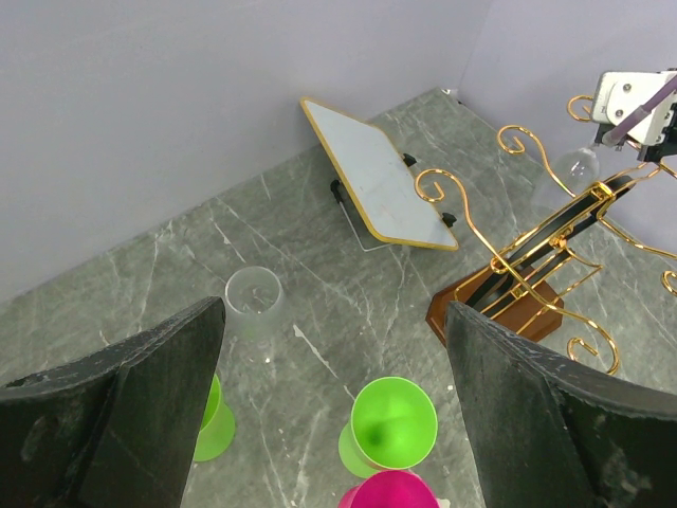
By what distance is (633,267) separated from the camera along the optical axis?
720mm

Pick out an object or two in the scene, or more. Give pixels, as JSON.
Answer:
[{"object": "glass bowl", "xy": [578, 166]}]

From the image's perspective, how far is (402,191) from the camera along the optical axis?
673 mm

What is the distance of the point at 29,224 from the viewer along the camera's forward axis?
524 mm

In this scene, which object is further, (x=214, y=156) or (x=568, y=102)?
(x=568, y=102)

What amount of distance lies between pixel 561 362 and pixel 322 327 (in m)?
0.527

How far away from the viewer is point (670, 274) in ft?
2.289

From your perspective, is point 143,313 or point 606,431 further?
point 143,313

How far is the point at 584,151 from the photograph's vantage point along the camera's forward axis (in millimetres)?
522

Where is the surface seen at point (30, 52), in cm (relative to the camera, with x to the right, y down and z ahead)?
(-29.5, -19.6, 39.4)

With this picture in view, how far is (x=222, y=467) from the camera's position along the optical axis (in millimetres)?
500

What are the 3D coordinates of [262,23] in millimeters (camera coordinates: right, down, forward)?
(-97, -302, 533)

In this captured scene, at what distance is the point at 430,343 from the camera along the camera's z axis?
23.99 inches

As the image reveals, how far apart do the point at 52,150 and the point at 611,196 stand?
60.4 cm

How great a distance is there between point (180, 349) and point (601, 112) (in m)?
0.384

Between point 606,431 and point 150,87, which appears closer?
point 606,431

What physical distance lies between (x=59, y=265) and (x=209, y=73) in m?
0.353

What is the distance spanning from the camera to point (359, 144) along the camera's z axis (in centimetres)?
68.6
